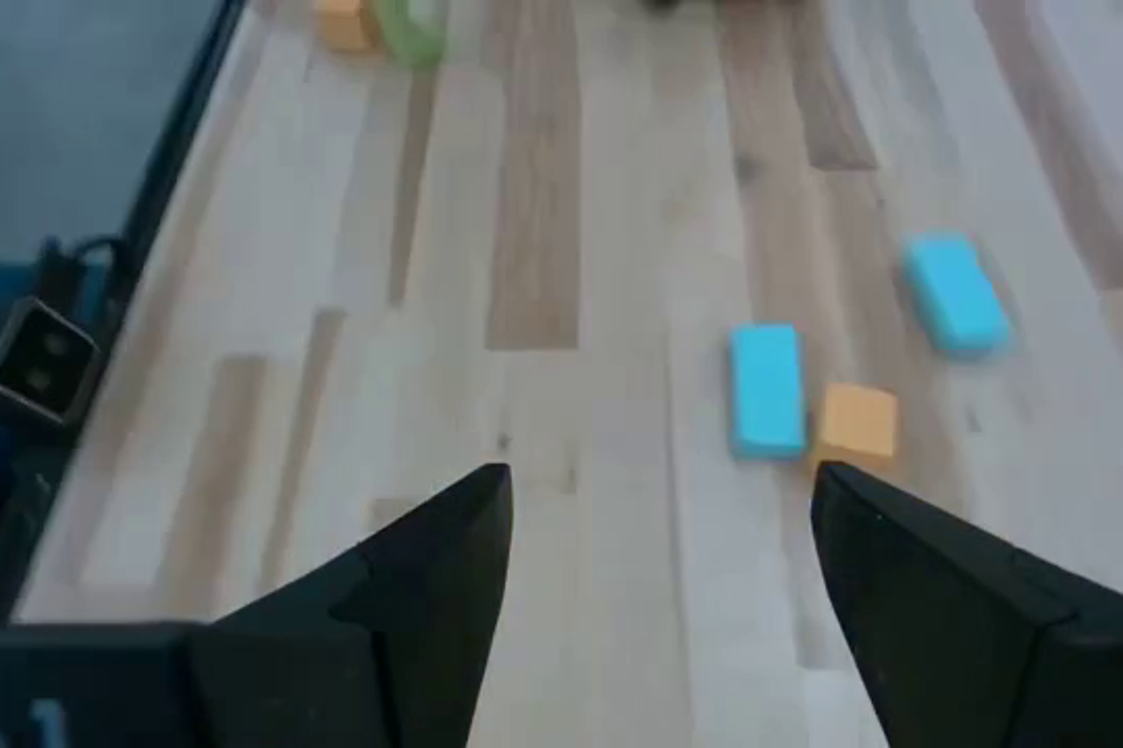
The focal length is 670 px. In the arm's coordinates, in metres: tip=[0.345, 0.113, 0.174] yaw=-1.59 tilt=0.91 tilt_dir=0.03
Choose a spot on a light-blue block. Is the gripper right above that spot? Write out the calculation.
Light-blue block: pixel (766, 385)
Spot straight below the gripper: (657, 665)
Gap right in the picture ≈ 0.052 m
Gap up in the picture ≈ 0.113 m
Picture right, in the arm's axes = (cos(yaw), sin(yaw)) = (cos(-1.59), sin(-1.59)) = (-0.019, -1.000)
Picture up, in the arm's axes = (-sin(yaw), cos(yaw)) = (1.000, -0.019)
Move = gap right × picture right + gap up × picture up = 0.052 × (-0.019, -1.000) + 0.113 × (1.000, -0.019) = (0.112, -0.054) m
New position = tip + move = (0.345, 0.113) + (0.112, -0.054) = (0.457, 0.059) m
Length of the move = √(0.112² + (-0.054)²) = 0.124 m
Lined up (within 0.02 m)? 0.124 ≥ 0.02, so no
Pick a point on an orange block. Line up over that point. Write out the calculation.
Orange block: pixel (857, 416)
Spot straight below the gripper: (657, 665)
Gap right in the picture ≈ 0.085 m
Gap up in the picture ≈ 0.090 m
Picture right, in the arm's axes = (cos(yaw), sin(yaw)) = (cos(-1.59), sin(-1.59)) = (-0.019, -1.000)
Picture up, in the arm's axes = (-sin(yaw), cos(yaw)) = (1.000, -0.019)
Move = gap right × picture right + gap up × picture up = 0.085 × (-0.019, -1.000) + 0.090 × (1.000, -0.019) = (0.088, -0.087) m
New position = tip + move = (0.345, 0.113) + (0.088, -0.087) = (0.433, 0.026) m
Length of the move = √(0.088² + (-0.087)²) = 0.124 m
Lined up before moving (within 0.02 m)? 0.124 ≥ 0.02, so no
